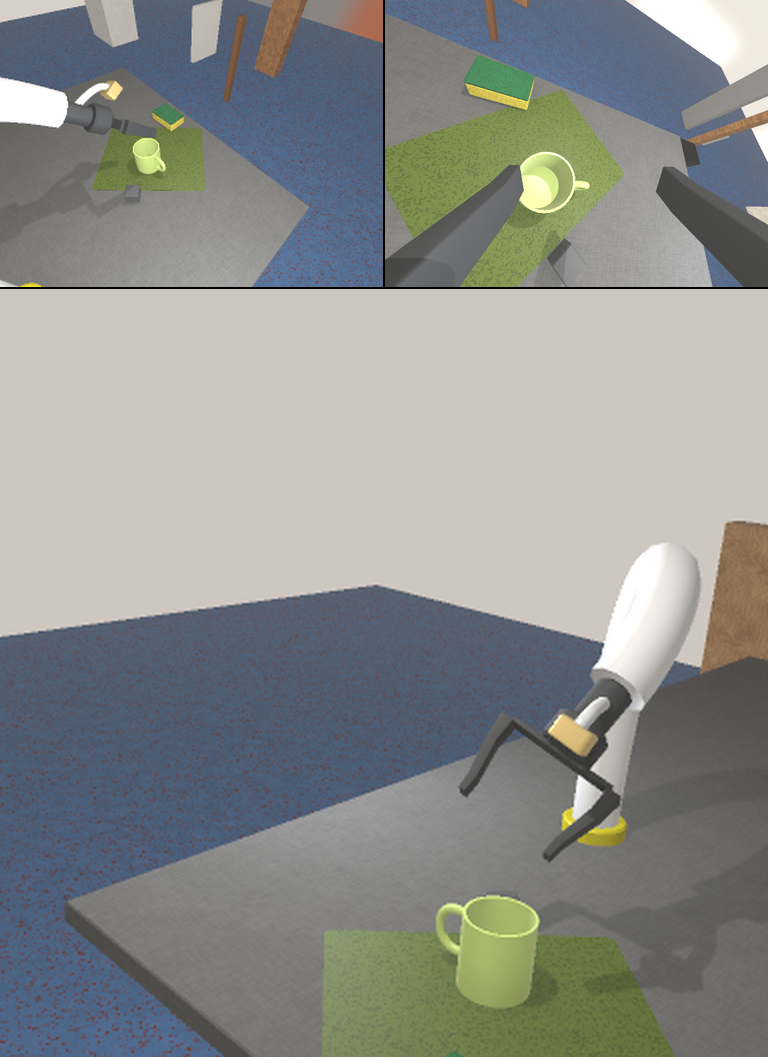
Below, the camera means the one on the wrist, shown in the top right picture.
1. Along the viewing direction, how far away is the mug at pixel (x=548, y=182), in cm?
25.3 centimeters
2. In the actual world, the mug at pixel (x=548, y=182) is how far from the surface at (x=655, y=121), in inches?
80.9 inches
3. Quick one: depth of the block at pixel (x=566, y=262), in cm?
19.3 centimeters
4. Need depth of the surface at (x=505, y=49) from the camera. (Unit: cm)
140.6 centimeters
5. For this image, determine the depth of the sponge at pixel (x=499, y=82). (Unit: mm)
255 millimeters
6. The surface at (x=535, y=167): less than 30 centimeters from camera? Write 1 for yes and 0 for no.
1
